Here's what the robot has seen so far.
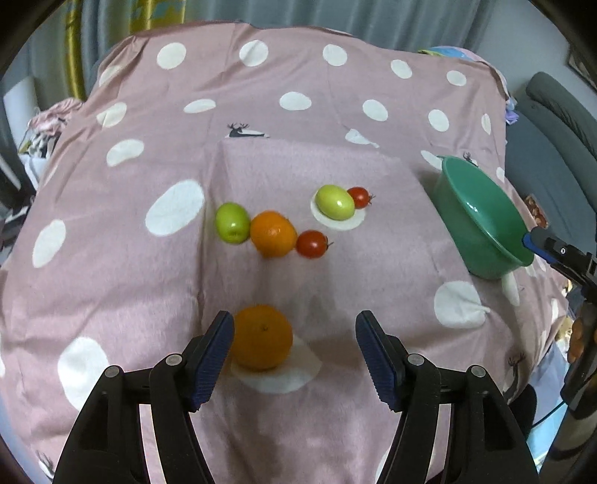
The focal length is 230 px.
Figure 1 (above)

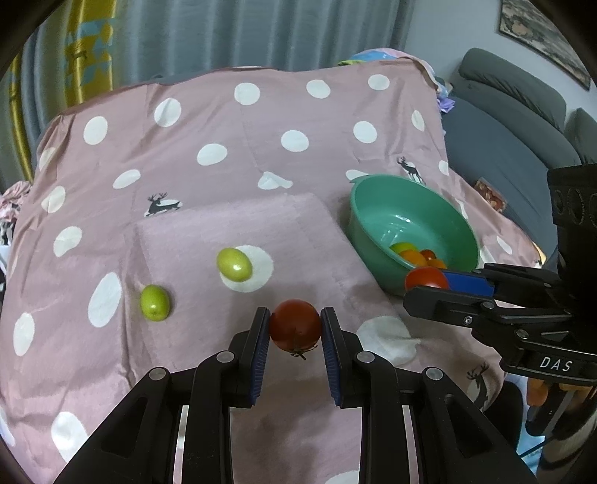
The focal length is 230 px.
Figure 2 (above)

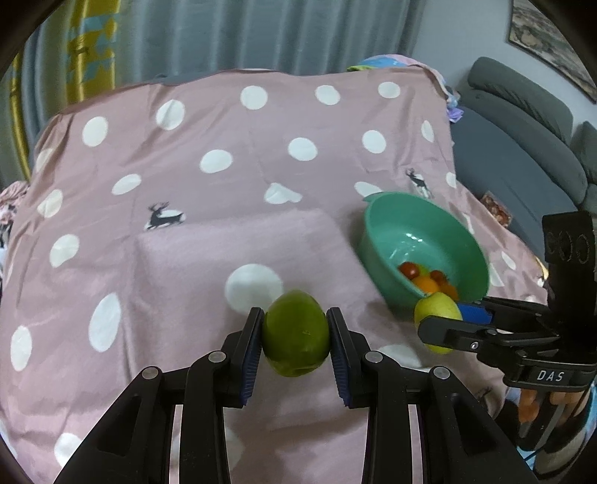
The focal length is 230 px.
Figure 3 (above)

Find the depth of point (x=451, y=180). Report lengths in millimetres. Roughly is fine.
579
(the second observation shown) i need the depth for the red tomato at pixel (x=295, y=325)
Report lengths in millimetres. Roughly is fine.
106
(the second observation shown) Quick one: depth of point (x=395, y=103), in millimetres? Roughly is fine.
512
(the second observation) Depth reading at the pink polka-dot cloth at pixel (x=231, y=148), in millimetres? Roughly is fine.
457
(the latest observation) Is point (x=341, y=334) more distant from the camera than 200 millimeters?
No.
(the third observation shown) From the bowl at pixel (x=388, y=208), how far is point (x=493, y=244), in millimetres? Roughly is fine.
449
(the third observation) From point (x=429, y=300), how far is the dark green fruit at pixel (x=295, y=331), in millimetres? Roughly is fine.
96
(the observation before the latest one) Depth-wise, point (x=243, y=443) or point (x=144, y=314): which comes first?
point (x=243, y=443)
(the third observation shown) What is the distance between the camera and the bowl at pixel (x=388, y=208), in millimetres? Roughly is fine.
329
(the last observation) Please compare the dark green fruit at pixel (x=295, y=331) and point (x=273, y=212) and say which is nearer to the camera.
dark green fruit at pixel (x=295, y=331)
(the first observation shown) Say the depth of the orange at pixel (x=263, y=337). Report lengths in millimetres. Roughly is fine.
138
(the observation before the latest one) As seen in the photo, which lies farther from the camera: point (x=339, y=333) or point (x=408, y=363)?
point (x=408, y=363)
